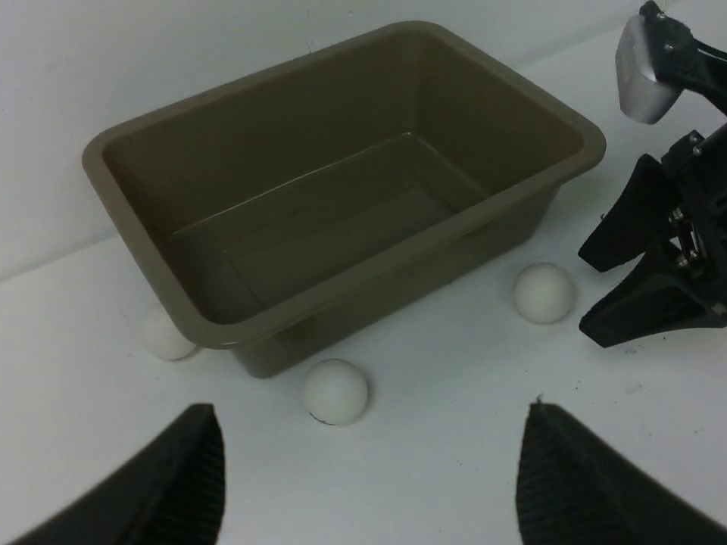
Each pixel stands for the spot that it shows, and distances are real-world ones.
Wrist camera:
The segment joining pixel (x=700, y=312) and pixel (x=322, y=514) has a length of 23.4 centimetres.
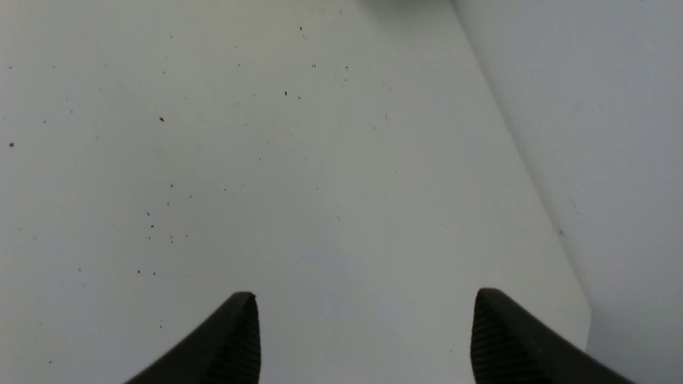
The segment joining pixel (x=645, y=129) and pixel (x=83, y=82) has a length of 52.6 centimetres.
